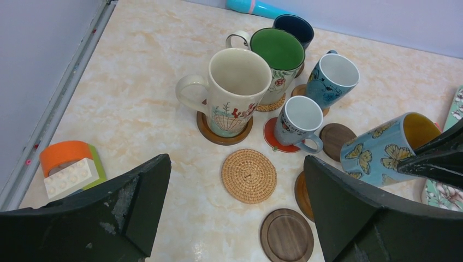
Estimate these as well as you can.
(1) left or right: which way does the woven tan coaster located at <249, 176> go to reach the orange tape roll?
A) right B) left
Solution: B)
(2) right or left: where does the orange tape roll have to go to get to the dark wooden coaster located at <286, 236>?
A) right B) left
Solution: A)
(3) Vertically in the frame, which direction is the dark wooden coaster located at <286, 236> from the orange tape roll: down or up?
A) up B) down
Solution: B)
